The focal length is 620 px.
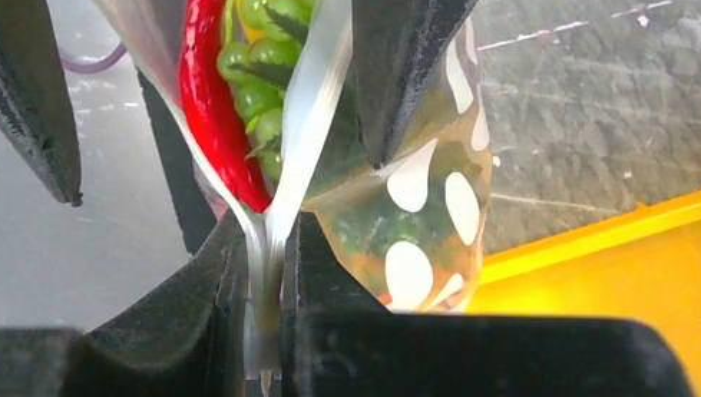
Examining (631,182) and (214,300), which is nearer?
(214,300)

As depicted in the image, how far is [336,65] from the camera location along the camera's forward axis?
0.434 ft

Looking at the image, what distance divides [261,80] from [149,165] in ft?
1.215

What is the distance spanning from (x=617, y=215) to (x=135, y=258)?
1.237 ft

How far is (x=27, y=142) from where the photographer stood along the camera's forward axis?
0.111 meters

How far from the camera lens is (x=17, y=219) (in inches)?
19.93

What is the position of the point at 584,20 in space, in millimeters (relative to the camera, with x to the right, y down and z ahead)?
(167, -129, 452)

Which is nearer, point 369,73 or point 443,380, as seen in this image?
point 443,380

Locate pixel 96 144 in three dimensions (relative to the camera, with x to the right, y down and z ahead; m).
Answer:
(-0.206, -0.044, 0.487)

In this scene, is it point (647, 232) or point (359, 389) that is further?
point (647, 232)

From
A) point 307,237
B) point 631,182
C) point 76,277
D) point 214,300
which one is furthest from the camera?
point 76,277

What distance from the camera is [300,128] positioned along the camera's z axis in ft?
0.436

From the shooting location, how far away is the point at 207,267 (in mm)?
101

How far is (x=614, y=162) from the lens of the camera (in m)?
0.472

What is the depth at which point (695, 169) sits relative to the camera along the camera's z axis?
470 mm

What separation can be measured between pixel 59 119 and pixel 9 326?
0.489 m

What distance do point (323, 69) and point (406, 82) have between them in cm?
2.0

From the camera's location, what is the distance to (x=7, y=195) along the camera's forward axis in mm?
502

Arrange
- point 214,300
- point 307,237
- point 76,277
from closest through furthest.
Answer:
point 214,300
point 307,237
point 76,277

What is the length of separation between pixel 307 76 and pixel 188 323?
0.070 metres

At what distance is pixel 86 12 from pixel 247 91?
385mm

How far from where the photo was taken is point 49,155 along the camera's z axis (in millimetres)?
116

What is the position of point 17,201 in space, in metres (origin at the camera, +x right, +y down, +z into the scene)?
(-0.280, 0.003, 0.503)
